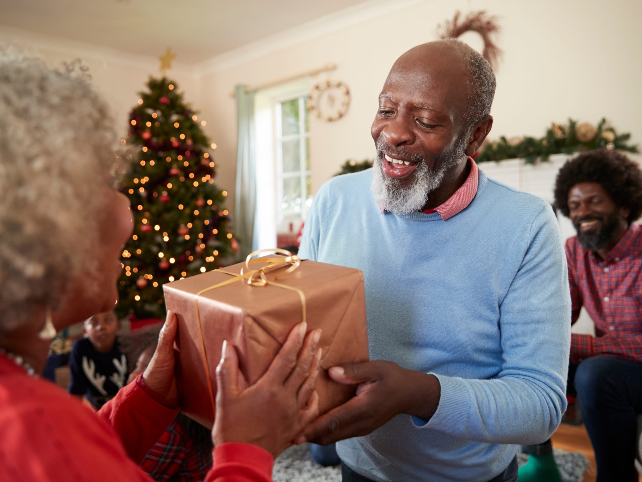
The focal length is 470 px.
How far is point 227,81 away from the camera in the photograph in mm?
5773

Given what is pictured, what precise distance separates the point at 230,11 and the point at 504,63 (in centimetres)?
247

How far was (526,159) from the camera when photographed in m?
3.33

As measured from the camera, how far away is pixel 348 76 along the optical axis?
4555 mm

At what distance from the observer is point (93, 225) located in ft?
2.00

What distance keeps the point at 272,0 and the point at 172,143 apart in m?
1.57

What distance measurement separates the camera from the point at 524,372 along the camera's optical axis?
892 millimetres

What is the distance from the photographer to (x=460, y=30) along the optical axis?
12.3 ft

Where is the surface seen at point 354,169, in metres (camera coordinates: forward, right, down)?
(3.88, 0.28, -0.59)

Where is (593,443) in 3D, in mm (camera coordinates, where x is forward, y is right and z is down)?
(2040, 1184, 879)

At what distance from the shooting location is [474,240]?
3.21 feet

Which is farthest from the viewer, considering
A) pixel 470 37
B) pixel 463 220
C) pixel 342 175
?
pixel 470 37

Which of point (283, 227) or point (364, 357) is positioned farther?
point (283, 227)

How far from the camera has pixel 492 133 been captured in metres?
3.71

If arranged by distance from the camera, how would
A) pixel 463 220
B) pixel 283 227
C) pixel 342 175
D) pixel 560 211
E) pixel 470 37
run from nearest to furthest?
pixel 463 220 < pixel 342 175 < pixel 560 211 < pixel 470 37 < pixel 283 227

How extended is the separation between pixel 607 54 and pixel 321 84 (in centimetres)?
249

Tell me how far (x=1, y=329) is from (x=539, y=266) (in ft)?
2.91

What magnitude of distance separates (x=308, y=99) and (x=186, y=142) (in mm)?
1392

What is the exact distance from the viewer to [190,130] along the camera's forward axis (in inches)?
181

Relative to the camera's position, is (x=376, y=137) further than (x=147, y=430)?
Yes

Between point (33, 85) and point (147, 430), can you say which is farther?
point (147, 430)

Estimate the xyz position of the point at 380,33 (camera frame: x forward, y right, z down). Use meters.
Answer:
(4.30, 0.55, -1.90)

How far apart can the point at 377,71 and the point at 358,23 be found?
0.54 metres
